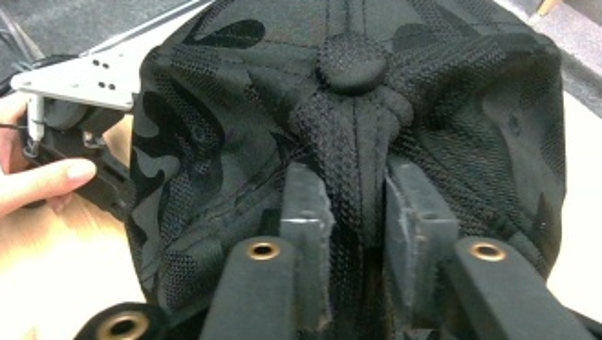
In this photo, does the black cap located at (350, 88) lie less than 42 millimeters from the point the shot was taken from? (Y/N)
N
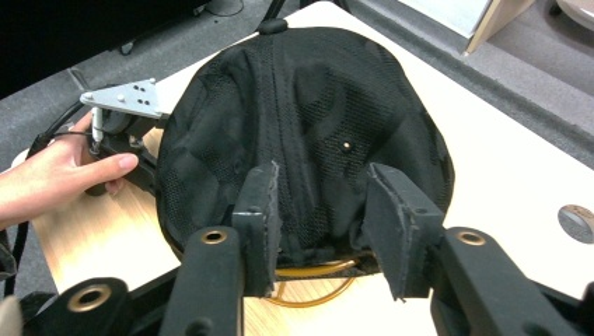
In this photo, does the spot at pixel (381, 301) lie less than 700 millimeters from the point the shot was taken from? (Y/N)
Y
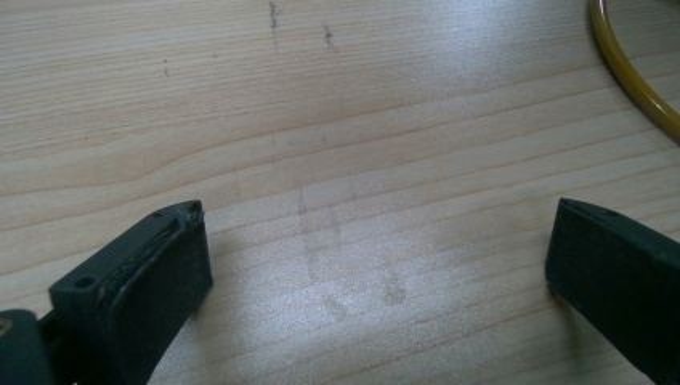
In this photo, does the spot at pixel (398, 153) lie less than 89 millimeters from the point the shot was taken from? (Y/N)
N
